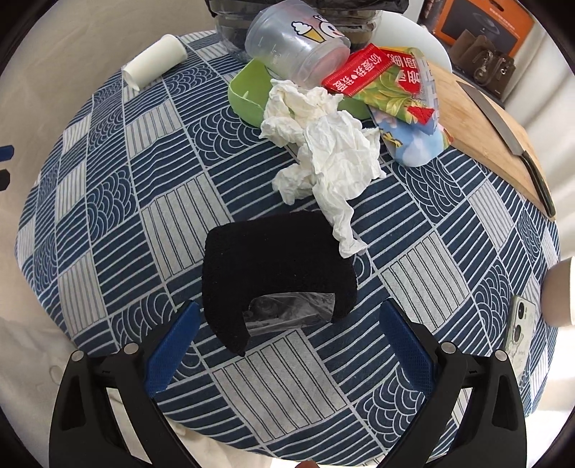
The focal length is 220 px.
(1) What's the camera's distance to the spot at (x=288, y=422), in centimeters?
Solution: approx. 12.2 cm
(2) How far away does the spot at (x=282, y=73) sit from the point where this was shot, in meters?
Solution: approx. 0.147 m
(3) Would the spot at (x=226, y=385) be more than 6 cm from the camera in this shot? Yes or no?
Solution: yes
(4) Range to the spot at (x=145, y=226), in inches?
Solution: approx. 6.6 in
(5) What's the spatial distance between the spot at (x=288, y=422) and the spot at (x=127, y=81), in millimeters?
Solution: approx. 476 mm
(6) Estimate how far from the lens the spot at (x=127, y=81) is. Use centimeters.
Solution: approx. 21.7 cm
